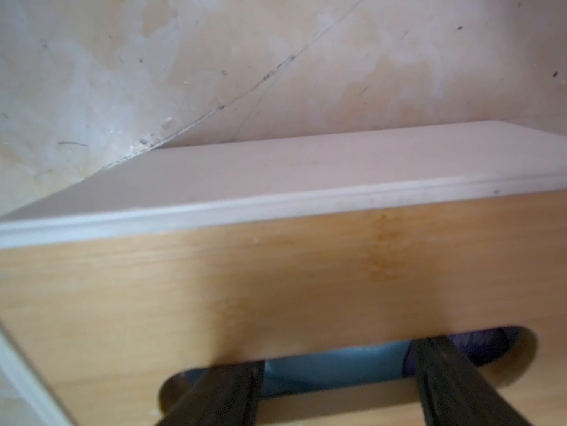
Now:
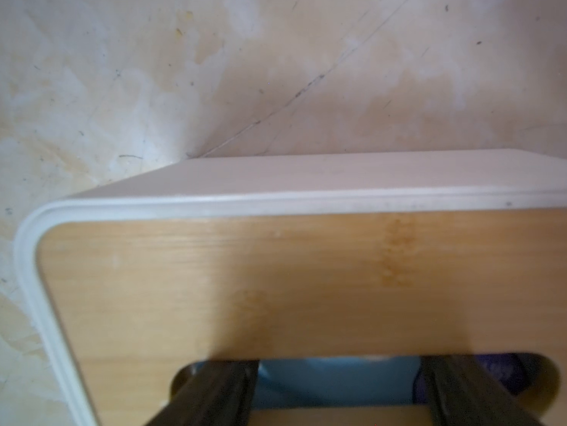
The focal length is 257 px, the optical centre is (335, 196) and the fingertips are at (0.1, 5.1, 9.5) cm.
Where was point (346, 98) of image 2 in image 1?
[319, 83]
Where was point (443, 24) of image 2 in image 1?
[424, 5]
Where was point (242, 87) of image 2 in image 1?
[201, 67]
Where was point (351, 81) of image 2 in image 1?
[325, 64]
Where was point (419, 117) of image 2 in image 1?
[396, 105]
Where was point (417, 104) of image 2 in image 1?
[395, 92]
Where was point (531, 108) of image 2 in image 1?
[506, 99]
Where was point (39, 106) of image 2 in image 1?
out of view
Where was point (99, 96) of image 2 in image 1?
[22, 71]
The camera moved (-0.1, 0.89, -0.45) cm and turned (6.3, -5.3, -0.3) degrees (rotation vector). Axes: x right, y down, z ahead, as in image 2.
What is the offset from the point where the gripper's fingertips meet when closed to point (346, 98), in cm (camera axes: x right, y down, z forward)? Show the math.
Match in image 1: (319, 83)
Lens distortion: small
Without the rotation = (319, 83) rotated by (-6.3, 5.3, 0.3) degrees = (343, 115)
Disparity in y = 115 - 98 = 17 px
Pixels from centre = 115 - 196 = -81 px
Depth = (focal length × move down - pixels from centre × move ahead) / disparity = (257 × 0.89 - (-81) × (-0.45)) / 17 = (228.73 - 36.45) / 17 = 192.28 / 17 = 11.3 cm
Right of the camera ≈ 0.5 cm
Down from the camera ≈ -4.0 cm
Offset = (right, down, depth) - fingertips = (0.5, -4.0, 11.3) - (0.1, 5.1, 9.5) = (0.4, -9.1, 1.8) cm
Between the fingers? no
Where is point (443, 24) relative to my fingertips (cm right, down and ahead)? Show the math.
Match in image 1: (424, 5)
Lens distortion: small
Without the rotation = (424, 5) rotated by (-6.3, 5.3, 0.3) degrees = (445, 40)
Disparity in y = 40 - 24 = 16 px
Pixels from centre = 40 - 196 = -156 px
Depth = (focal length × move down - pixels from centre × move ahead) / disparity = (257 × 0.89 - (-156) × (-0.45)) / 16 = (228.73 - 70.2) / 16 = 158.53 / 16 = 9.9 cm
Right of the camera ≈ 4.2 cm
Down from the camera ≈ -6.2 cm
Offset = (right, down, depth) - fingertips = (4.2, -6.2, 9.9) - (0.1, 5.1, 9.5) = (4.1, -11.3, 0.4) cm
Between the fingers? no
